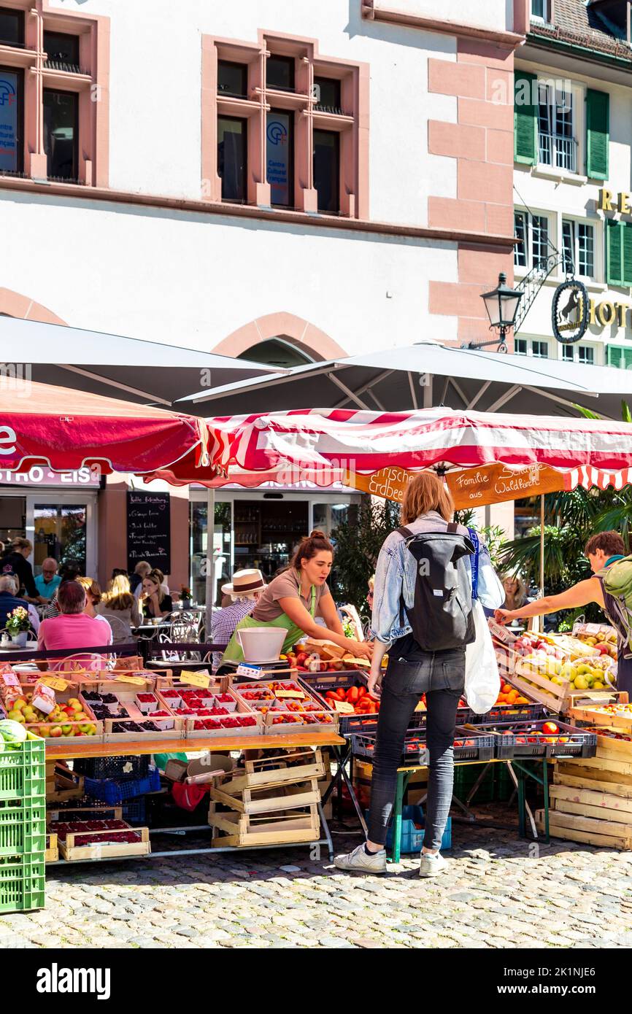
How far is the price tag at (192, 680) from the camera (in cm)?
695.3
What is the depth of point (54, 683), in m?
6.79
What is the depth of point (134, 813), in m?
7.15
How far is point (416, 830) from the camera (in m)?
7.02
